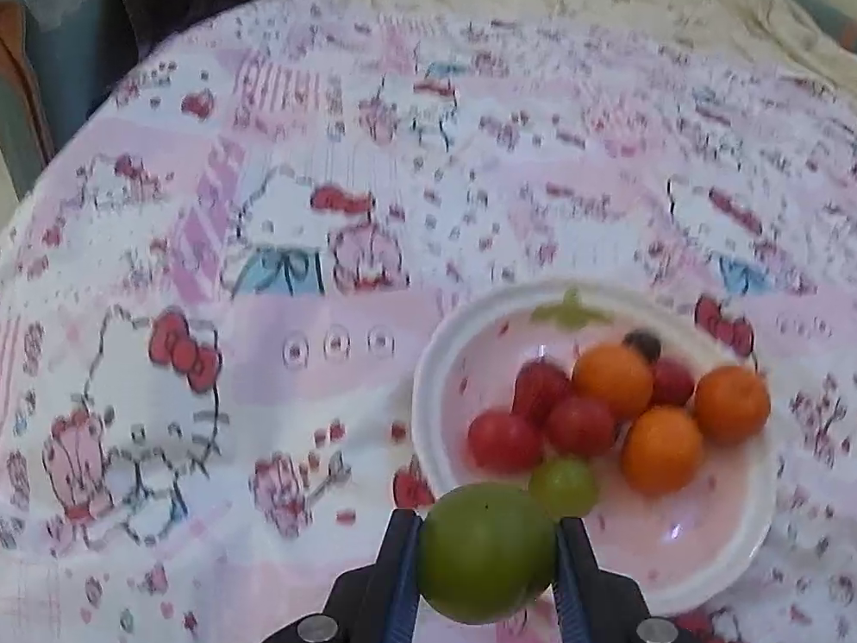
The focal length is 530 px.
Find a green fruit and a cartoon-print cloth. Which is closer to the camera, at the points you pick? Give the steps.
Green fruit: pixel (488, 544), depth ≈ 10.3 cm
Cartoon-print cloth: pixel (162, 435), depth ≈ 21.5 cm
Compare the depths: 10.3 < 21.5
Closer to the camera: green fruit
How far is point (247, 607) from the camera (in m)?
0.181
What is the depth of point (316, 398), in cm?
25.2
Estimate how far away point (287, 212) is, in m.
0.314
